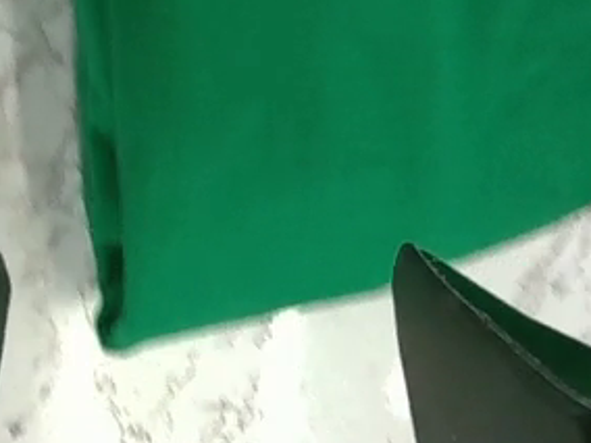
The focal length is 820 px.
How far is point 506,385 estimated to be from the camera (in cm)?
9.7

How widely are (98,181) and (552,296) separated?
0.864 ft

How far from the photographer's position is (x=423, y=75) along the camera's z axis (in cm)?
22.0

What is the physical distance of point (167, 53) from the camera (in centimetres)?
18.2

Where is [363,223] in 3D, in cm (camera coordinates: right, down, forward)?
(1.9, 0.0, 23.5)

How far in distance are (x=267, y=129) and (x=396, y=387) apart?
7.69 inches

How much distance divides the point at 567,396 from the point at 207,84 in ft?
0.405

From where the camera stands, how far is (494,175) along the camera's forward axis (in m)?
0.256

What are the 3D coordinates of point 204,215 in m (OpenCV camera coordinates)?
(-0.023, -0.002, 0.205)

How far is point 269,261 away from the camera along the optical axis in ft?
0.743

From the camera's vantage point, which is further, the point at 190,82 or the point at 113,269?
the point at 113,269

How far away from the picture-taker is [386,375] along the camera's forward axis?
14.06 inches

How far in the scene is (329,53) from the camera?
202mm

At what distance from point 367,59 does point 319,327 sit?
13.6cm

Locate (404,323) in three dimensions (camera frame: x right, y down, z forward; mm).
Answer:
(18, 17, 145)

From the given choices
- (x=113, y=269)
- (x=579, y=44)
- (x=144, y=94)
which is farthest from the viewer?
(x=579, y=44)

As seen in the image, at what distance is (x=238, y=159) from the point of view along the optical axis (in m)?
0.202

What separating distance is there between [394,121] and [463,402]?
0.392 feet

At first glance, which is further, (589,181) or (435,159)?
(589,181)

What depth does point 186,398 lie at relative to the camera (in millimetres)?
296

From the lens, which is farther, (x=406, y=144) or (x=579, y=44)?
(x=579, y=44)

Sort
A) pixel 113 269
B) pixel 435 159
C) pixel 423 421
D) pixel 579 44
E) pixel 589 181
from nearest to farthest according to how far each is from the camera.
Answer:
pixel 423 421, pixel 113 269, pixel 435 159, pixel 579 44, pixel 589 181

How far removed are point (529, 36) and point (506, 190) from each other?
0.049m
